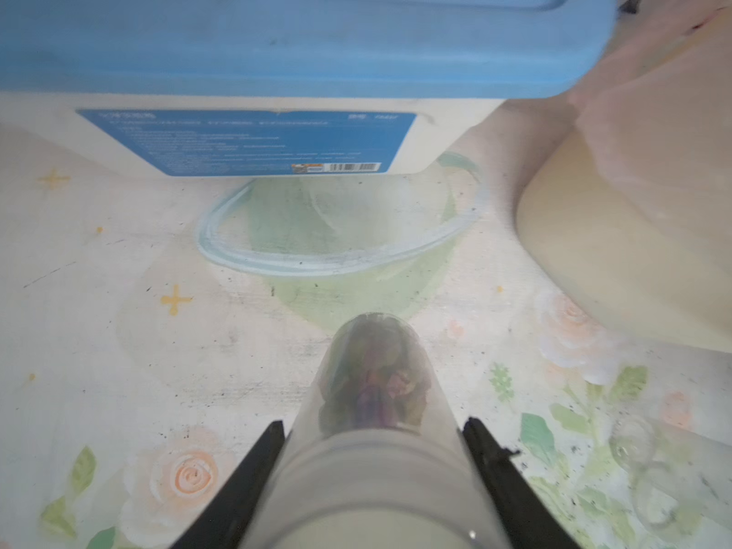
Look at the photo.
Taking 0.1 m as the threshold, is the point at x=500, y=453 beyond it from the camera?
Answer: no
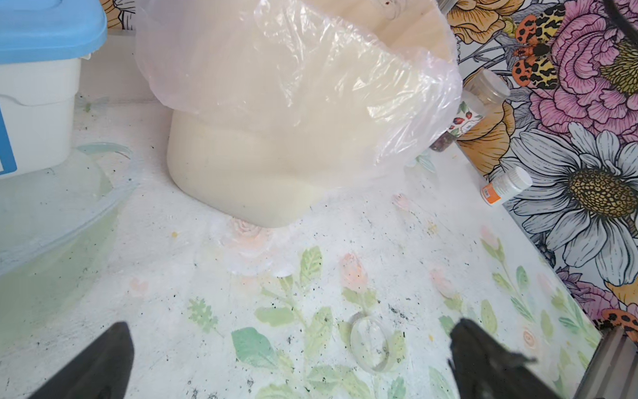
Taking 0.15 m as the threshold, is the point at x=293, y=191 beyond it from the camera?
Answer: yes
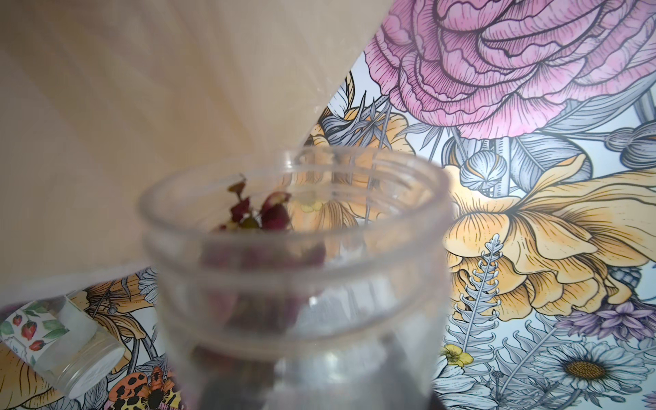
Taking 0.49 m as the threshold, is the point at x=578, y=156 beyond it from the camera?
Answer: no
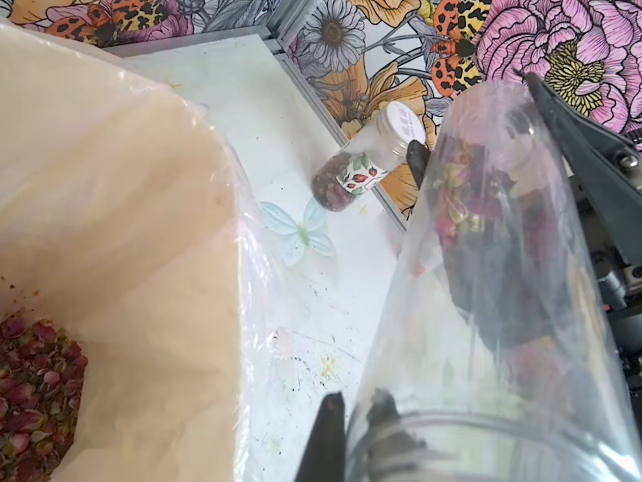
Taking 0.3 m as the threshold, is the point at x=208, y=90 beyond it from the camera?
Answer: yes
